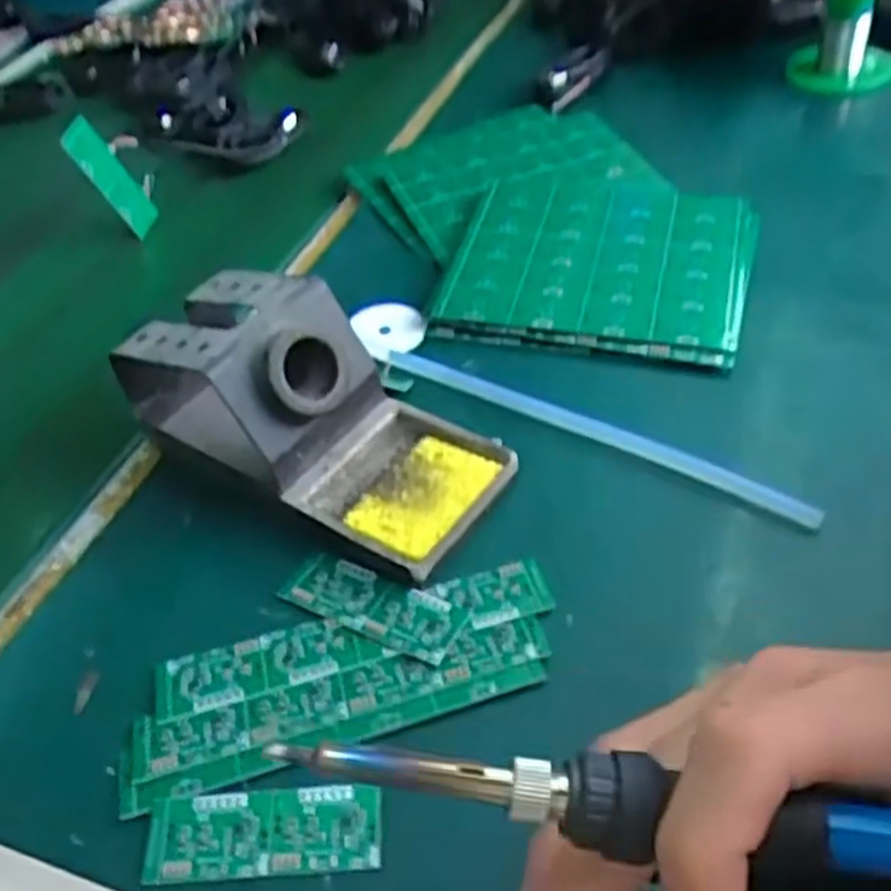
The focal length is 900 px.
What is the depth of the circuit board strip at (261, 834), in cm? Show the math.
Edges: (146, 842), (381, 825)
Real size ≈ 7.3 cm
Size in pixels = √((381 - 146)² + (842 - 825)²) = 236 px
Depth = focal length · real size / size in pixels = 900 · 7.3 / 236 = 27.8 cm
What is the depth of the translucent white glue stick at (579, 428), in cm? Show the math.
Edges: (390, 352), (822, 519)
Real size ≈ 20.1 cm
Size in pixels = √((822 - 390)² + (519 - 352)²) = 463 px
Depth = focal length · real size / size in pixels = 900 · 20.1 / 463 = 39.1 cm
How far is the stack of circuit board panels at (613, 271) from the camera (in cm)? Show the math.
Edges: (457, 246), (749, 282)
Real size ≈ 15.2 cm
Size in pixels = √((749 - 457)² + (282 - 246)²) = 294 px
Depth = focal length · real size / size in pixels = 900 · 15.2 / 294 = 46.5 cm
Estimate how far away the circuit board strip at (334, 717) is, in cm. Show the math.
Edges: (118, 774), (542, 633)
Real size ≈ 15.3 cm
Size in pixels = √((542 - 118)² + (774 - 633)²) = 447 px
Depth = focal length · real size / size in pixels = 900 · 15.3 / 447 = 30.8 cm
